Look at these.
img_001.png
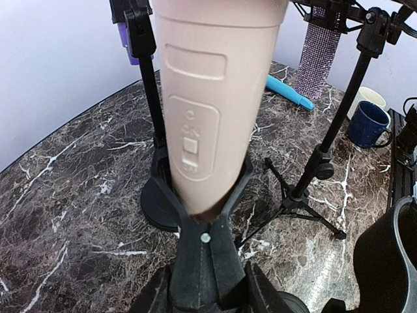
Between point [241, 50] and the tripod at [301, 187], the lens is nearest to point [241, 50].
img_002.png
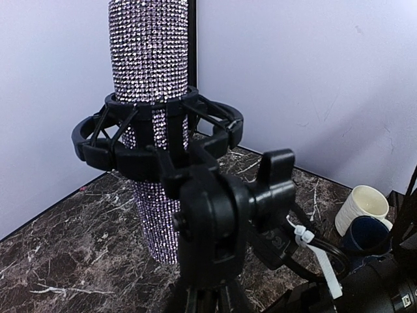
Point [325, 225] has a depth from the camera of 0.410 m.
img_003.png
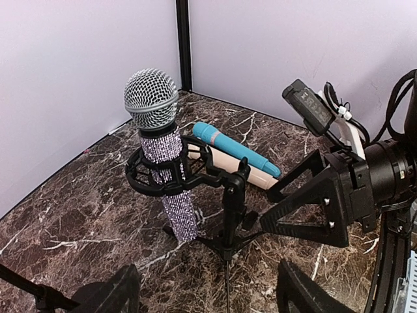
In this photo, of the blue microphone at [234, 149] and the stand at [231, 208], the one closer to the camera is the stand.
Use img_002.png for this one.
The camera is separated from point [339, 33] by 0.418 m.
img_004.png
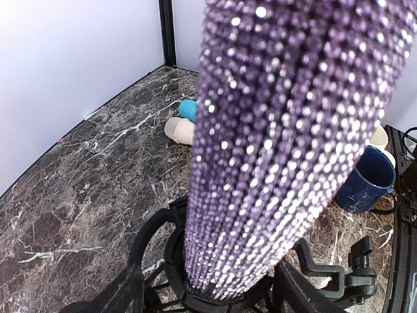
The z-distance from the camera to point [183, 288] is 0.090 m.
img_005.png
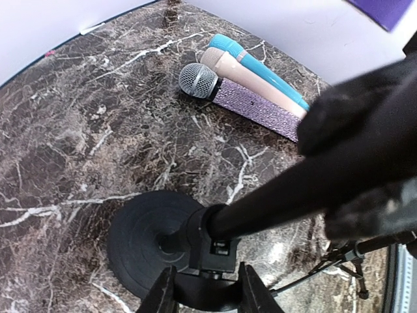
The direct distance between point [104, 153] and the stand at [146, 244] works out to 0.117 m.
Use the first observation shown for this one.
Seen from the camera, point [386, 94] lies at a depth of 0.580 m.
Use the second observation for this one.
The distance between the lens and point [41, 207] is 0.447 m.
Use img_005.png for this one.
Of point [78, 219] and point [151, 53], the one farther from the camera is point [151, 53].
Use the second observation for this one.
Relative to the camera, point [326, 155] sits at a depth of 0.582 m.
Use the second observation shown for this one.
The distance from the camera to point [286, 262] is 0.130 m.
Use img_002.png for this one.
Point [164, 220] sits 0.132 m from the camera.
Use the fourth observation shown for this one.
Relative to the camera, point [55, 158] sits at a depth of 0.414 m.
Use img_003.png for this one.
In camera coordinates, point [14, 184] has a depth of 0.411 m.
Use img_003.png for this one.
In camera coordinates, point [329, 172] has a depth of 0.155 m.
